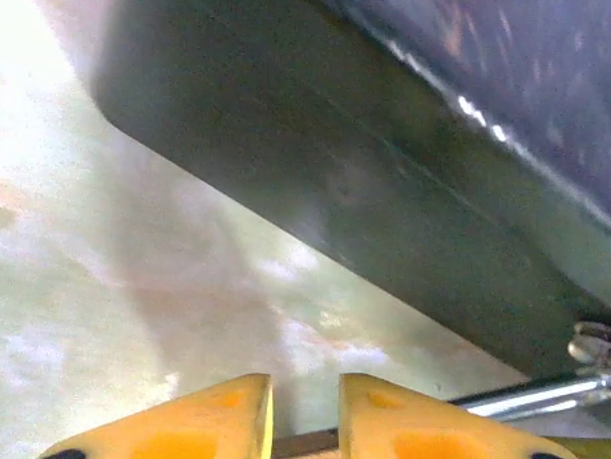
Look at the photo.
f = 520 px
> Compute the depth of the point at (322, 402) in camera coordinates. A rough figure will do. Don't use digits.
Fourteen centimetres.
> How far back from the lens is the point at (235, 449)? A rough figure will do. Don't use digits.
Seven centimetres.
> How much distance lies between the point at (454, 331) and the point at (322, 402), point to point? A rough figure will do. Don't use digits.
Five centimetres.
